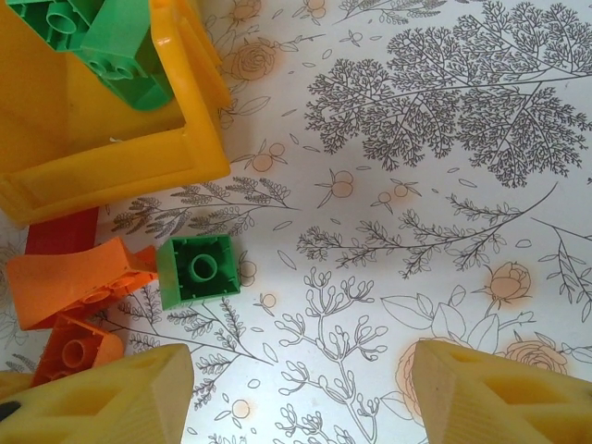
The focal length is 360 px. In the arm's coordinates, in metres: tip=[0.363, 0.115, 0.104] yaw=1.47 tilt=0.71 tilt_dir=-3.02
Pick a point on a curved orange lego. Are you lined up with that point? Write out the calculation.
Curved orange lego: at (79, 284)
Spot straight below the gripper: (335, 338)
Offset right in the picture: about -0.119 m
Offset up in the picture: about 0.027 m
Picture right, in the arm's axes = (cos(yaw), sin(yaw)) = (cos(1.47), sin(1.47)) = (0.101, 0.995)
Picture up, in the arm's axes = (-sin(yaw), cos(yaw)) = (-0.995, 0.101)
Move = offset right * picture right + offset up * picture up = -0.119 * (0.101, 0.995) + 0.027 * (-0.995, 0.101) = (-0.039, -0.116) m
New position = tip + move = (0.363, 0.115) + (-0.039, -0.116) = (0.324, -0.001) m
Distance to move = sqrt((-0.039)^2 + (-0.116)^2) = 0.122 m
Lined up (within 0.02 m)? 0.122 >= 0.02, so no
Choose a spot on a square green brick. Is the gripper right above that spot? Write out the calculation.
Square green brick: at (196, 267)
Spot straight below the gripper: (335, 338)
Offset right in the picture: about -0.065 m
Offset up in the picture: about 0.035 m
Picture right, in the arm's axes = (cos(yaw), sin(yaw)) = (cos(1.47), sin(1.47)) = (0.101, 0.995)
Picture up, in the arm's axes = (-sin(yaw), cos(yaw)) = (-0.995, 0.101)
Move = offset right * picture right + offset up * picture up = -0.065 * (0.101, 0.995) + 0.035 * (-0.995, 0.101) = (-0.041, -0.061) m
New position = tip + move = (0.363, 0.115) + (-0.041, -0.061) = (0.322, 0.054) m
Distance to move = sqrt((-0.041)^2 + (-0.061)^2) = 0.073 m
Lined up (within 0.02 m)? 0.073 >= 0.02, so no
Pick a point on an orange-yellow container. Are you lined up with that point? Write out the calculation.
Orange-yellow container: at (62, 162)
Spot straight below the gripper: (335, 338)
Offset right in the picture: about -0.124 m
Offset up in the picture: about 0.085 m
Picture right, in the arm's axes = (cos(yaw), sin(yaw)) = (cos(1.47), sin(1.47)) = (0.101, 0.995)
Picture up, in the arm's axes = (-sin(yaw), cos(yaw)) = (-0.995, 0.101)
Move = offset right * picture right + offset up * picture up = -0.124 * (0.101, 0.995) + 0.085 * (-0.995, 0.101) = (-0.097, -0.115) m
New position = tip + move = (0.363, 0.115) + (-0.097, -0.115) = (0.266, 0.000) m
Distance to move = sqrt((-0.097)^2 + (-0.115)^2) = 0.150 m
Lined up (within 0.02 m)? 0.150 >= 0.02, so no
